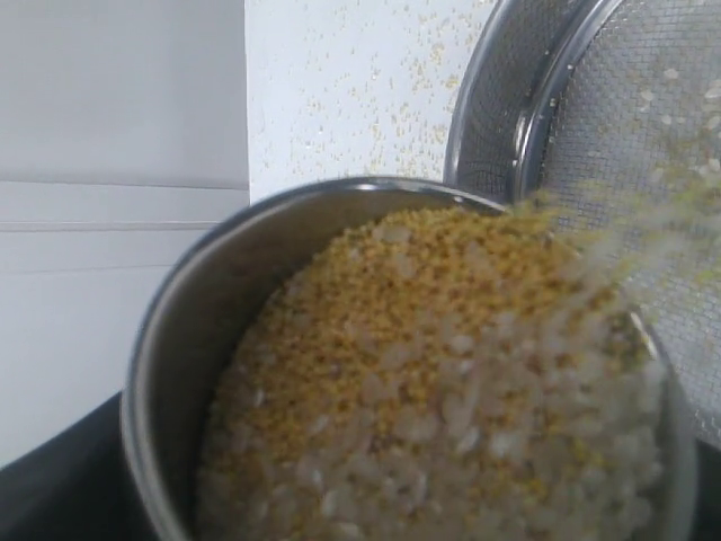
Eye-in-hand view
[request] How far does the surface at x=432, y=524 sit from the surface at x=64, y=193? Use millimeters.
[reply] 837
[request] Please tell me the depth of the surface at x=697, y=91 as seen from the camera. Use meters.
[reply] 0.188
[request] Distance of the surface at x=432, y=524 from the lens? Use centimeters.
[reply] 6.1
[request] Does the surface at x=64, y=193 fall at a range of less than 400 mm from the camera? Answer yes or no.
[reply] No.
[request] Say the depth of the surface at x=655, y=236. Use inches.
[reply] 7.9
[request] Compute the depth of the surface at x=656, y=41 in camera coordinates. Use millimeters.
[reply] 198
